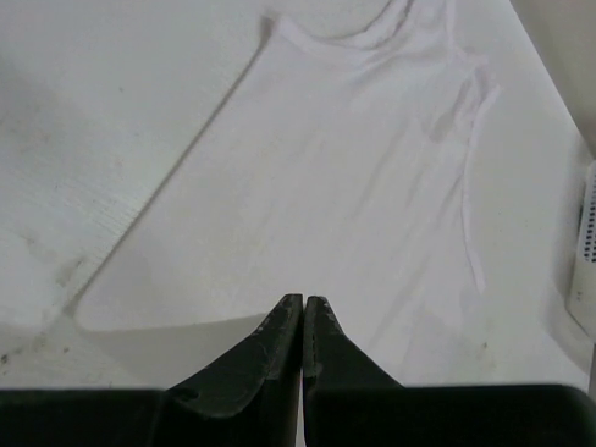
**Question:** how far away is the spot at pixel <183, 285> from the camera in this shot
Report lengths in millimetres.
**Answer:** 290 mm

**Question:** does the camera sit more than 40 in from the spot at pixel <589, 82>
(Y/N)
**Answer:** N

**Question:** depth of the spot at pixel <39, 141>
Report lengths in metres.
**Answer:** 0.244 m

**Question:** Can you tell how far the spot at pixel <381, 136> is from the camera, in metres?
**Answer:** 0.421 m

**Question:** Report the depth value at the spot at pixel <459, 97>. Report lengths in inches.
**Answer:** 20.2 in

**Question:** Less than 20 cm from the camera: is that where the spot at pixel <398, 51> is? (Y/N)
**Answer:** N

